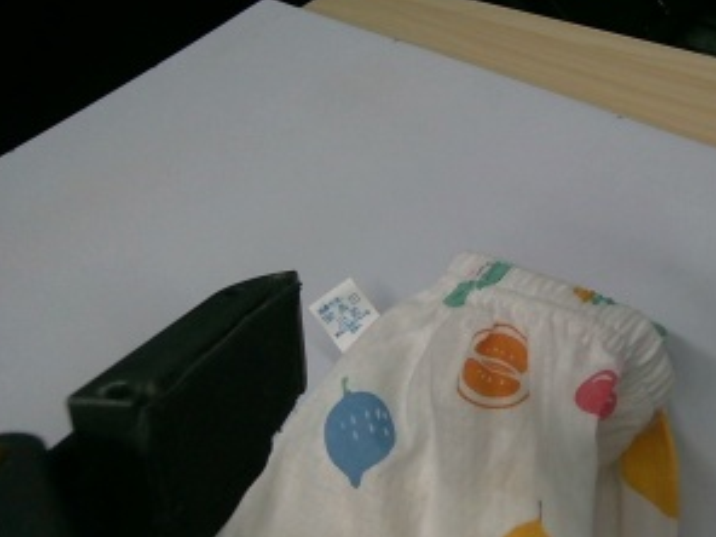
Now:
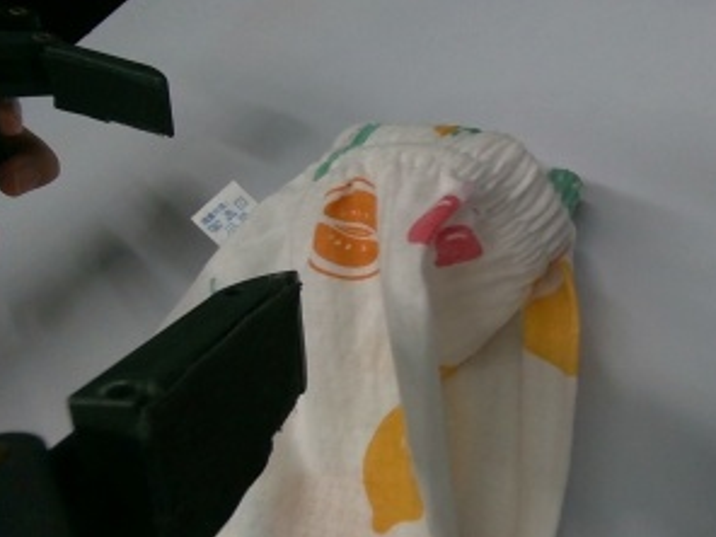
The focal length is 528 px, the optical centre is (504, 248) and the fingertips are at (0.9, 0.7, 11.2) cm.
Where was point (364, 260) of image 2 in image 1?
[500, 392]
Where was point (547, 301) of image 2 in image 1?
[648, 446]
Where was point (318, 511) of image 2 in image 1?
out of view
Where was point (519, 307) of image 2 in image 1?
[626, 448]
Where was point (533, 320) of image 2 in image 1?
[635, 461]
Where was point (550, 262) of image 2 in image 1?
[655, 413]
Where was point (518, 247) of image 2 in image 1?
[639, 404]
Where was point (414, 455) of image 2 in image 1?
out of view
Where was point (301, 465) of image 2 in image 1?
out of view
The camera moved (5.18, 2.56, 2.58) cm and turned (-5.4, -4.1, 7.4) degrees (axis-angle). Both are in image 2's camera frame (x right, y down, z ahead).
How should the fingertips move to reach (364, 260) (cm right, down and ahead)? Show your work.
Same point in image 1: (500, 392)
Lens distortion: small
Without the rotation = (500, 392) rotated by (5.4, 4.1, -7.4) degrees = (553, 337)
Disparity in x = 553 − 364 = 189 px
Pixels from centre = 553 − 504 = 49 px
Depth = (focal length × move right − pixels from centre × move ahead) / disparity = (528 × 5.18 − 49 × 2.58) / 189 = (2735.04 − 126.42) / 189 = 2608.62 / 189 = 13.8 cm
Right of the camera = (x − centre x) × depth / focal length = (364 − 504) × 13.8 / 528 = -3.7 cm
Down from the camera = (y − centre y) × depth / focal length = (260 − 248) × 13.8 / 528 = 0.3 cm
Offset = (right, down, depth) − fingertips = (-3.7, 0.3, 13.8) − (0.9, 0.7, 11.2) = (-4.6, -0.4, 2.6) cm
Would closing now pinch that exact spot? no
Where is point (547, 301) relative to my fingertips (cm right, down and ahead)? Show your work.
Same point in image 1: (648, 446)
Lens distortion: small
Without the rotation = (648, 446) rotated by (5.4, 4.1, -7.4) degrees = (706, 373)
Disparity in x = 706 − 547 = 159 px
Pixels from centre = 706 − 504 = 202 px
Depth = (focal length × move right − pixels from centre × move ahead) / disparity = (528 × 5.18 − 202 × 2.58) / 159 = (2735.04 − 521.16) / 159 = 2213.88 / 159 = 13.9 cm
Right of the camera = (x − centre x) × depth / focal length = (547 − 504) × 13.9 / 528 = 1.1 cm
Down from the camera = (y − centre y) × depth / focal length = (301 − 248) × 13.9 / 528 = 1.4 cm
Offset = (right, down, depth) − fingertips = (1.1, 1.4, 13.9) − (0.9, 0.7, 11.2) = (0.2, 0.7, 2.7) cm
Would closing now pinch that exact spot? no
